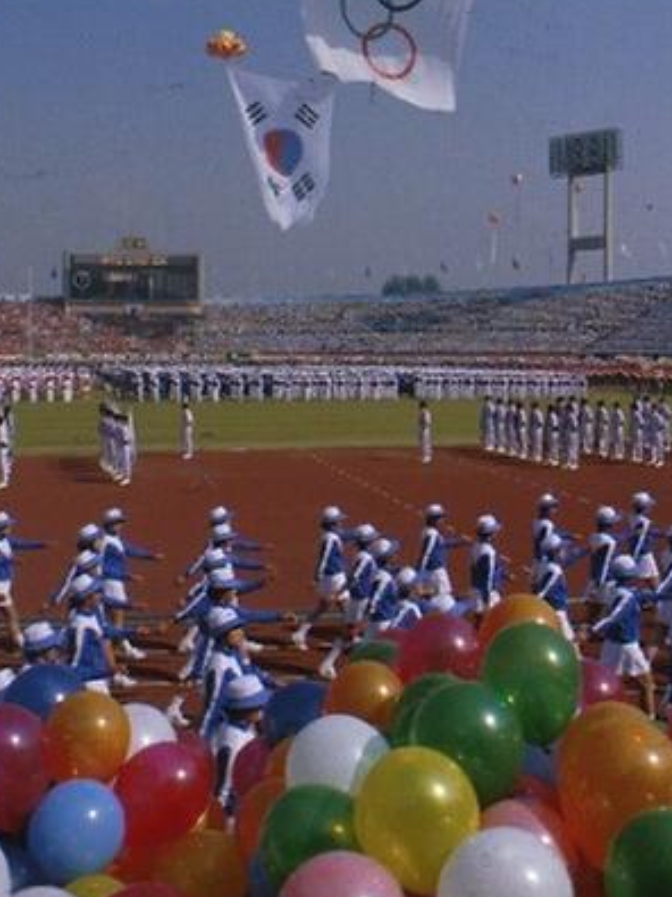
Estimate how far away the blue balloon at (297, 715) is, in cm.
547.3
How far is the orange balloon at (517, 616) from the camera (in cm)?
612.9
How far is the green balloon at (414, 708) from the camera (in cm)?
467.6
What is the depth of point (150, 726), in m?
5.557
